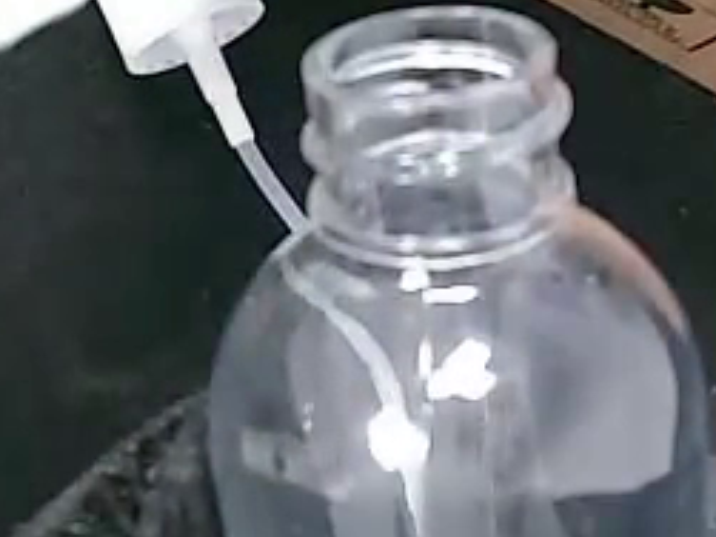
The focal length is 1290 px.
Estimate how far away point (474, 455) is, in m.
0.113
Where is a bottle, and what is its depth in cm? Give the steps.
Location: (460, 467)
Edge pixels: (218, 491), (708, 491)
Apparent span = 708 - 218 = 490 px
Real span ≈ 4.6 cm
Depth = focal length × real span / apparent span = 1290 × 4.6 / 490 = 12.1 cm
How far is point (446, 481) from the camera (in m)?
0.113
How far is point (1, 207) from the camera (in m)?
0.213
